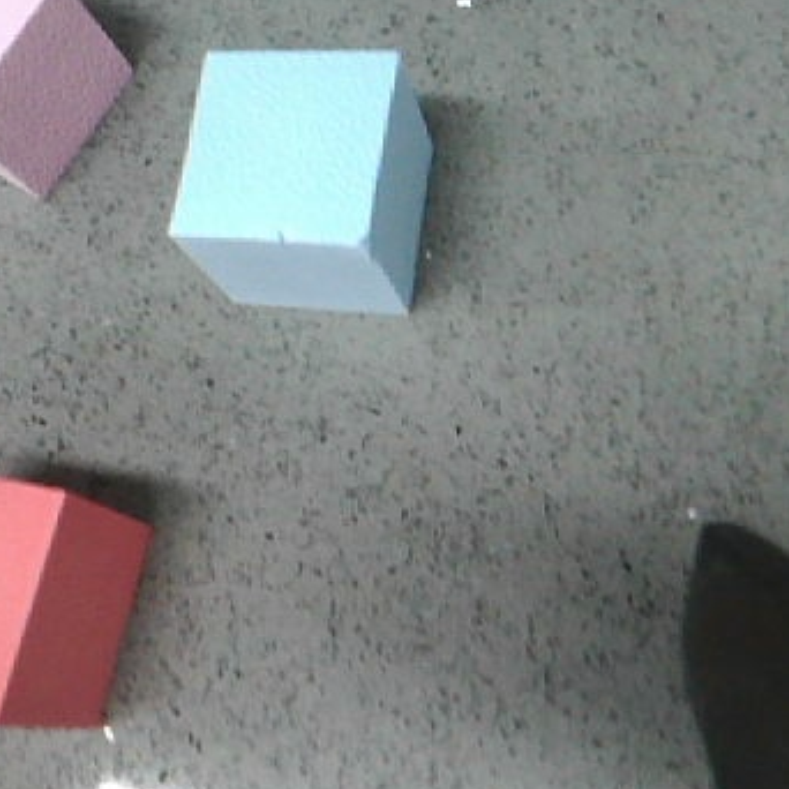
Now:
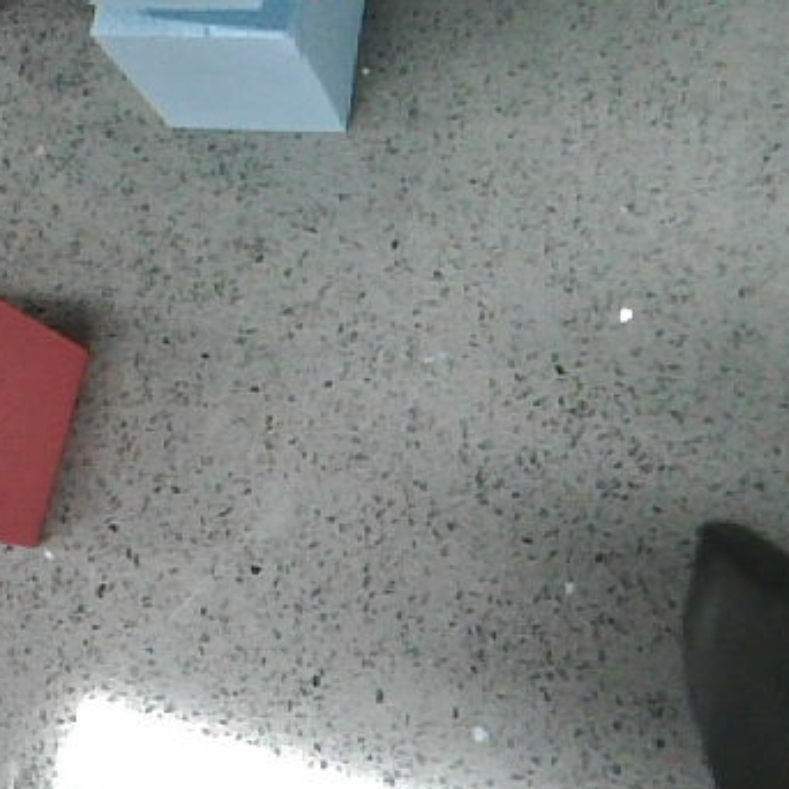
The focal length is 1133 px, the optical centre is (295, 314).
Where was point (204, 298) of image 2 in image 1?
[267, 477]
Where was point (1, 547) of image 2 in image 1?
[64, 729]
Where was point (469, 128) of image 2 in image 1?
[531, 315]
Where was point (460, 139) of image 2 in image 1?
[522, 327]
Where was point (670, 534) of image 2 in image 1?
hidden
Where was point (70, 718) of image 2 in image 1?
out of view
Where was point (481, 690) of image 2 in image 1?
out of view
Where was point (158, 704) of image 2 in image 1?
out of view
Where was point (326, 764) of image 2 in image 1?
out of view
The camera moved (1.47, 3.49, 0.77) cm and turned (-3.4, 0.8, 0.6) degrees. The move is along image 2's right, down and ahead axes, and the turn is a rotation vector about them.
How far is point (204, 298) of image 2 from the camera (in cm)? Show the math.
In image 1: (267, 477)
Lens distortion: small
Without the rotation = (267, 477) rotated by (3.4, -0.8, -0.6) degrees = (253, 409)
Disparity in y = 409 − 298 = 111 px
Pixels from centre = 409 − 314 = 95 px
Depth = (focal length × move down − pixels from centre × move ahead) / disparity = (1133 × 3.49 − 95 × 0.77) / 111 = (3954.17 − 73.15) / 111 = 3881.02 / 111 = 35.0 cm
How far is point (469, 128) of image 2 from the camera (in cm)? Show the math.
In image 1: (531, 315)
Lens distortion: small
Without the rotation = (531, 315) rotated by (3.4, -0.8, -0.6) degrees = (515, 245)
Disparity in y = 245 − 128 = 117 px
Pixels from centre = 245 − 314 = -69 px
Depth = (focal length × move down − pixels from centre × move ahead) / disparity = (1133 × 3.49 − (-69) × 0.77) / 117 = (3954.17 − (-53.13)) / 117 = 4007.3 / 117 = 34.3 cm
